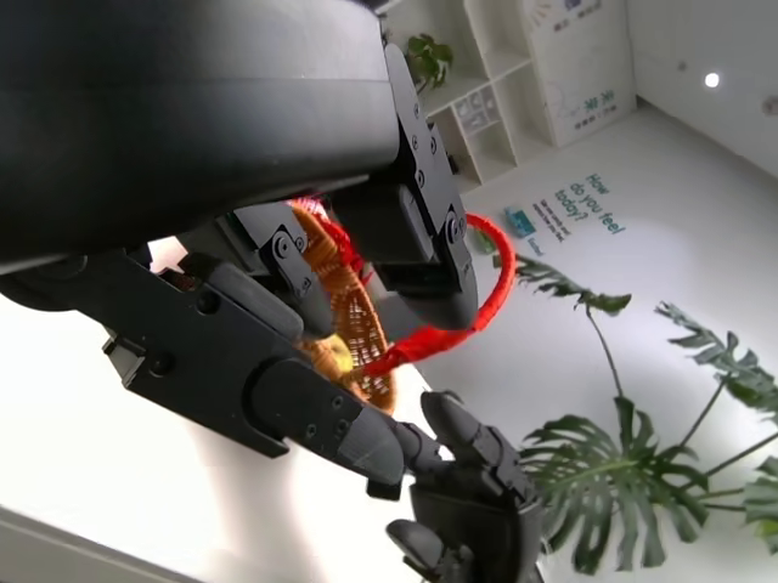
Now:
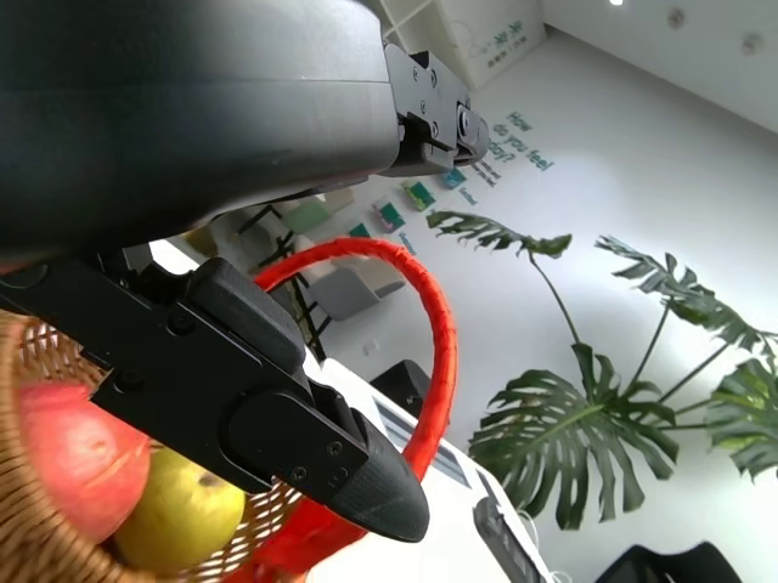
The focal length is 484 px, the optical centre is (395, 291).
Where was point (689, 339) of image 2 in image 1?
[743, 424]
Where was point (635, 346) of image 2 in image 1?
[683, 416]
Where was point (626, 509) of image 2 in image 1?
[645, 565]
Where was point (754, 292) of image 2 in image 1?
out of view
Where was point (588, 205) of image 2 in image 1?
[655, 274]
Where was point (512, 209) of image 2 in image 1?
[576, 263]
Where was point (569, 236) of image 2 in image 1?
[629, 296]
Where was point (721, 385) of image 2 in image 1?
[764, 464]
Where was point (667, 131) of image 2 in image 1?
[748, 214]
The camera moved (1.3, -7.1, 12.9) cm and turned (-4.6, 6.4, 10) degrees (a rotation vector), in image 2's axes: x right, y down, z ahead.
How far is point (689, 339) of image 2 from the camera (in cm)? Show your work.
In image 1: (743, 424)
Lens distortion: small
Corrected for the turn = (743, 424) rotated by (4.6, -6.4, -10) degrees = (676, 323)
Parallax in y = 323 − 339 = -16 px
Pixels from centre = 323 − 291 = 32 px
Depth = (focal length × move down − pixels from centre × move ahead) ÷ parallax = (484 × (-7.1) − 32 × 12.9) ÷ (-16) = (-3436.4 − 412.8) ÷ (-16) = -3849.2 ÷ (-16) = 240.6 cm
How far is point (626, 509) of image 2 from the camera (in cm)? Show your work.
In image 1: (645, 565)
Lens distortion: small
Corrected for the turn = (645, 565) rotated by (4.6, -6.4, -10) degrees = (609, 465)
Parallax in y = 465 − 509 = -44 px
Pixels from centre = 465 − 291 = 174 px
Depth = (focal length × move down − pixels from centre × move ahead) ÷ parallax = (484 × (-7.1) − 174 × 12.9) ÷ (-44) = (-3436.4 − 2244.6) ÷ (-44) = -5681 ÷ (-44) = 129.1 cm
